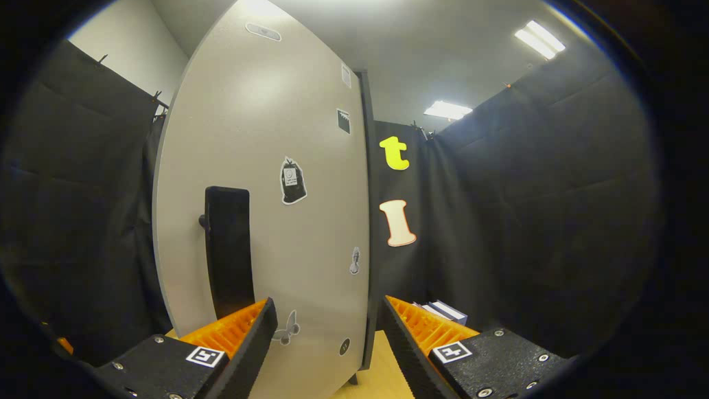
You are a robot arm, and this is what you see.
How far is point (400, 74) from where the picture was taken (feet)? 7.4
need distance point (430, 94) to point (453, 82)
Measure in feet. 1.4
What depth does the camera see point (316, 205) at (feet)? 0.9
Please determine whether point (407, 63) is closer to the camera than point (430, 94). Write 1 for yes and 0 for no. 1
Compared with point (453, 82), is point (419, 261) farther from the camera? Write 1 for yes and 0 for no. 0
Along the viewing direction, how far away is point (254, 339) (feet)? 0.3
